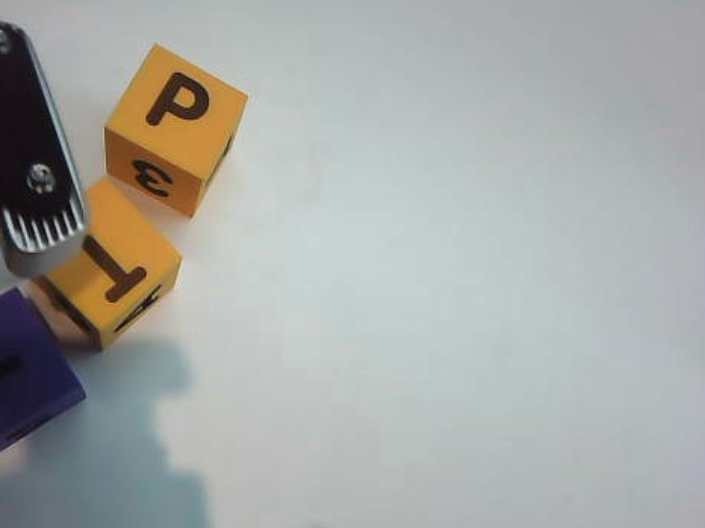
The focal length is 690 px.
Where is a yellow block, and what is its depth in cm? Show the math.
Position in the image: (173, 124)
Edges: (139, 188), (203, 71)
Span in pixels = √((203 - 139)² + (188 - 71)²) = 133 px
Real span ≈ 6.6 cm
Depth = focal length × real span / span in pixels = 690 × 6.6 / 133 = 34.2 cm
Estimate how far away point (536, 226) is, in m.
0.409
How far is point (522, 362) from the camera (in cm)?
38.9
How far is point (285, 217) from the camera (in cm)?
37.6
